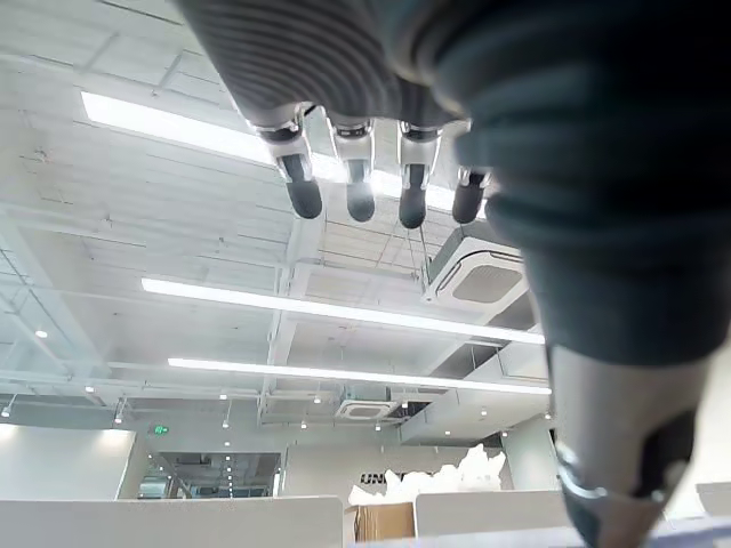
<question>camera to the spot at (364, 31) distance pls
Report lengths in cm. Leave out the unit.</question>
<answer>7.2</answer>
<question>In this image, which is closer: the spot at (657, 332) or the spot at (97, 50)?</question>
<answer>spot at (657, 332)</answer>
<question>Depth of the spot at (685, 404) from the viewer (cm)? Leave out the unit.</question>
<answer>6.7</answer>
